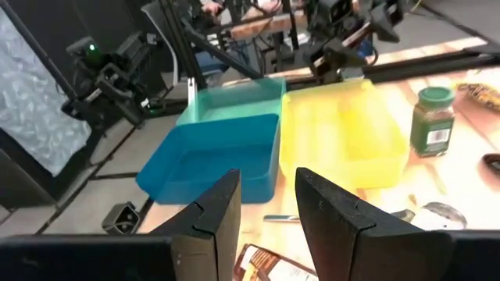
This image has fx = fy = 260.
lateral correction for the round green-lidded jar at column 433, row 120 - right
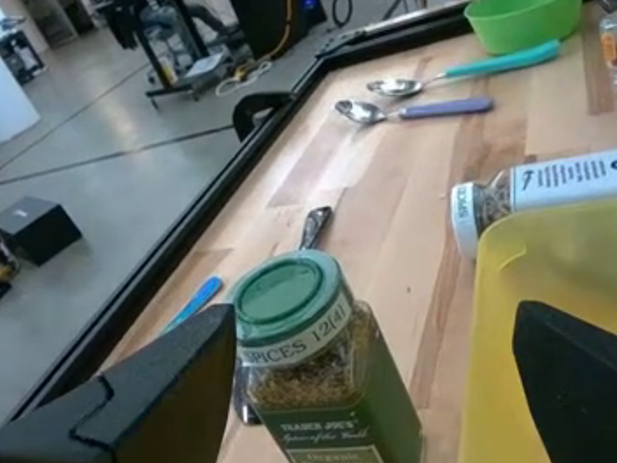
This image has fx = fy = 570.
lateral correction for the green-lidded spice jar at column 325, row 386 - left
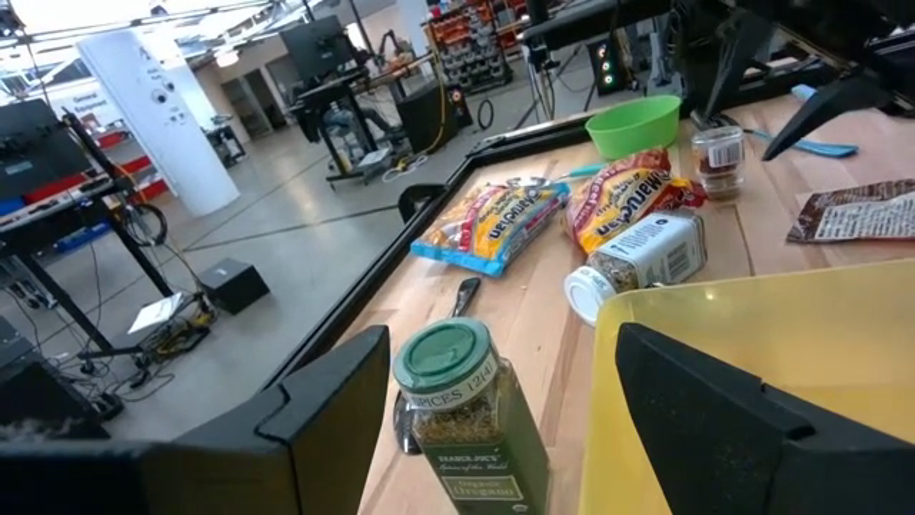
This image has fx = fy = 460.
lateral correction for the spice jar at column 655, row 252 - right
